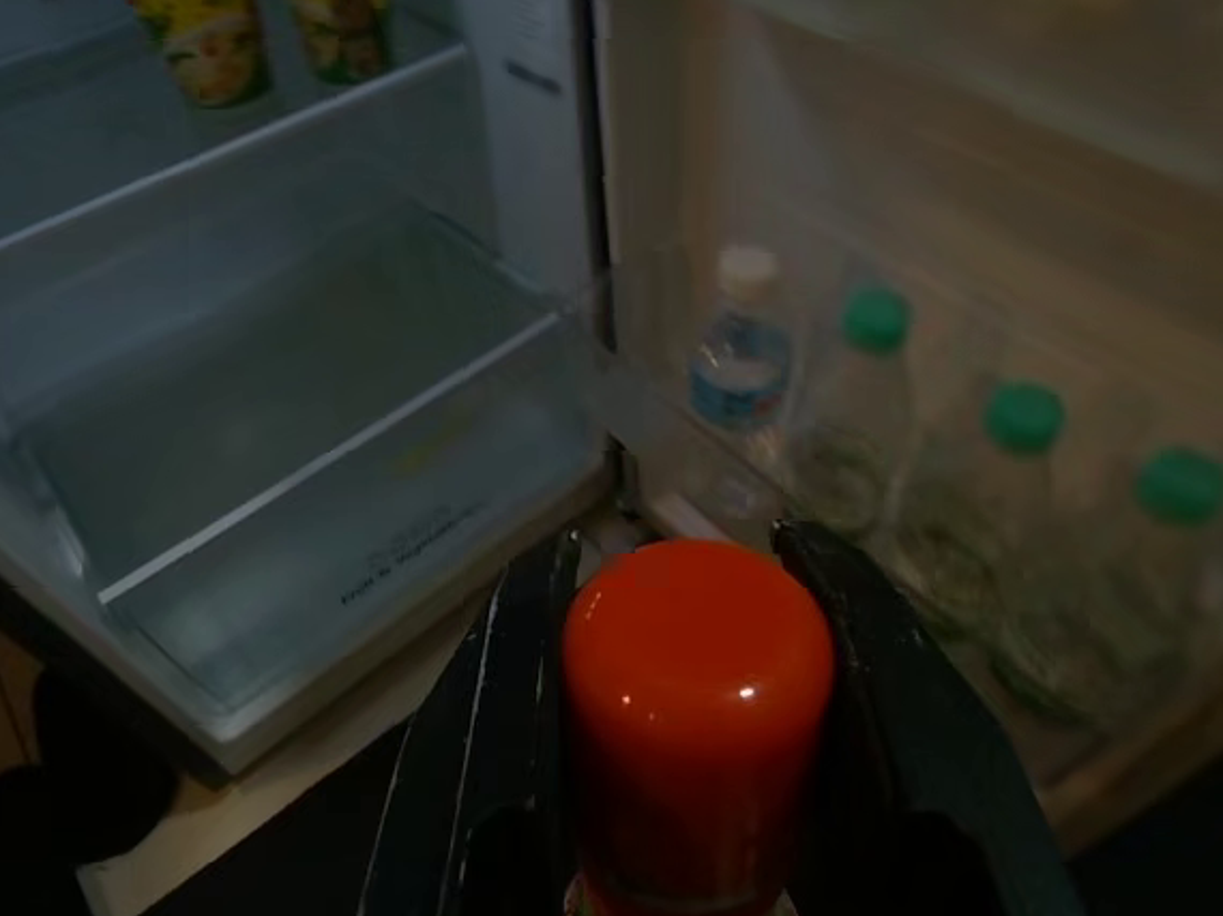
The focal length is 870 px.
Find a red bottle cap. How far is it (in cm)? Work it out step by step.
Pixel: (698, 651)
Opposite edges: (570, 738), (818, 729)
Size in pixels = sqrt((818 - 570)^2 + (738 - 729)^2) = 248 px
True size: about 2.1 cm
Depth = focal length * true size / size in pixels = 870 * 2.1 / 248 = 7.4 cm
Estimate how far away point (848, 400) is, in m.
0.436
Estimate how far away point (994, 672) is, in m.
0.401
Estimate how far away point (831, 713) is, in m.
0.076
